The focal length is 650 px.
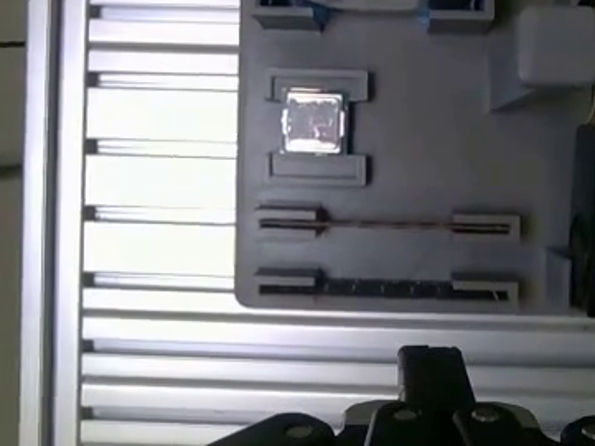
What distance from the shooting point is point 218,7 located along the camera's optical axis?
1.243ft

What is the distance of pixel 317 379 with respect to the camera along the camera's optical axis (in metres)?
0.391

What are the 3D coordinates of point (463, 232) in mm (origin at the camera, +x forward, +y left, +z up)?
(344, -90, -5)

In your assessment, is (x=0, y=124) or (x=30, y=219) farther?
(x=0, y=124)

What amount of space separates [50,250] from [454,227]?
239 mm

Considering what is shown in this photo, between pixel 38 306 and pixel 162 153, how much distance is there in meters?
0.116

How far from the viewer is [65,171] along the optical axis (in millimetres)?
402

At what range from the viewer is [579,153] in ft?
1.032

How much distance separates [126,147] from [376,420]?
31.1 centimetres

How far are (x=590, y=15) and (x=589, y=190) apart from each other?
4.09 inches

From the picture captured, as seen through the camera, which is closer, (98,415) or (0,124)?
(98,415)

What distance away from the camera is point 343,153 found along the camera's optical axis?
1.183 ft

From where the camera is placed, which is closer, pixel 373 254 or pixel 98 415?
pixel 373 254

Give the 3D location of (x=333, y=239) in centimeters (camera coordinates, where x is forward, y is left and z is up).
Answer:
(37.5, -2.1, -0.9)

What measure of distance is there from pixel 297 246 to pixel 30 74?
18.6 cm

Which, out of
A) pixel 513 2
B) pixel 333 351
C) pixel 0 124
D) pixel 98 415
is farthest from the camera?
pixel 0 124

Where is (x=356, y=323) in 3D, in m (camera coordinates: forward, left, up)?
(0.385, -0.035, -0.058)

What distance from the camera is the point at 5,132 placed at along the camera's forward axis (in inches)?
49.33

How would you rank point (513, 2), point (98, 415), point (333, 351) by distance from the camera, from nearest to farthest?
point (513, 2)
point (333, 351)
point (98, 415)

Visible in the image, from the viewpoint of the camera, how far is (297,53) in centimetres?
36.7

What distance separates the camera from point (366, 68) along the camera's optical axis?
0.362 m

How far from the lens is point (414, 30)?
14.04 inches

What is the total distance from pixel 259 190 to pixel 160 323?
0.100 metres
